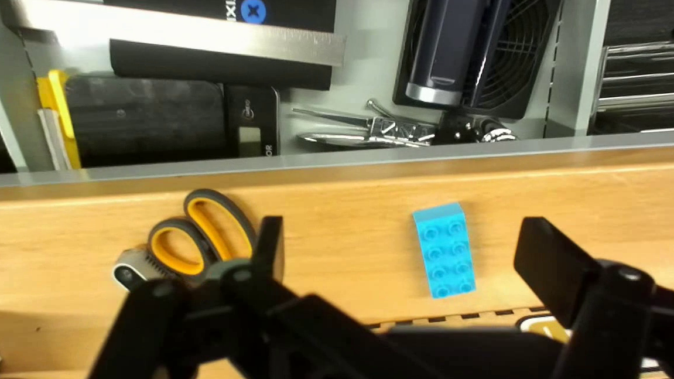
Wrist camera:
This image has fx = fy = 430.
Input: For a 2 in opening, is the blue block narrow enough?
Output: Yes.
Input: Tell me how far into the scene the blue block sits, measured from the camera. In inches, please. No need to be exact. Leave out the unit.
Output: 12
